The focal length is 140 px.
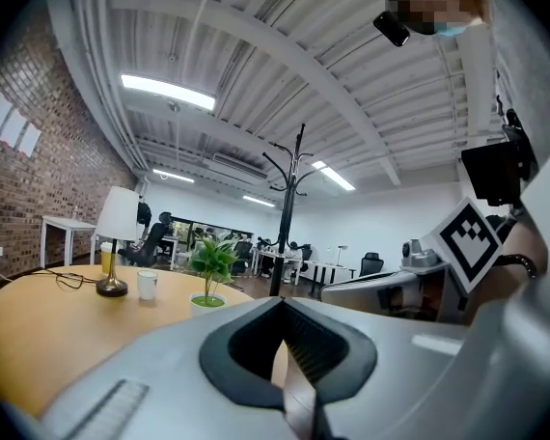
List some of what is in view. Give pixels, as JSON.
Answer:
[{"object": "potted plant", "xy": [209, 266]}]

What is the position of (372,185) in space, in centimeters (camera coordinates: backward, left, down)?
(-332.6, -253.7, -91.8)

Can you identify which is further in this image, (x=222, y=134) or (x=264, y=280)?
(x=264, y=280)

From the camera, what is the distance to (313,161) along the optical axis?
10.586 ft

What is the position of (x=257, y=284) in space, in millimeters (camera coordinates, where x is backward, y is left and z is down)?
(-3416, 451, 1585)

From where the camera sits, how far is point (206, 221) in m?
4.83

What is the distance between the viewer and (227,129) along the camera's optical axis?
7.738 ft

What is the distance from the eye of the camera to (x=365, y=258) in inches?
115.88

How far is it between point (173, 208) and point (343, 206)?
17.837 feet

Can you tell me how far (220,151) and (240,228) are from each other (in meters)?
2.56

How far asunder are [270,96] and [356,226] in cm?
347.7

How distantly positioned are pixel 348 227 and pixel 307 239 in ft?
4.92

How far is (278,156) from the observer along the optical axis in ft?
9.50

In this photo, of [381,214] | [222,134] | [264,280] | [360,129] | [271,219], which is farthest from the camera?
[271,219]

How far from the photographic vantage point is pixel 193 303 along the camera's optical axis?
0.34m

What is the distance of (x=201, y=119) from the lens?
2.11 m

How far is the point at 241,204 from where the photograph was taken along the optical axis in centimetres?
506.5

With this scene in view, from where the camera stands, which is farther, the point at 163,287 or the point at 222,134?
the point at 222,134
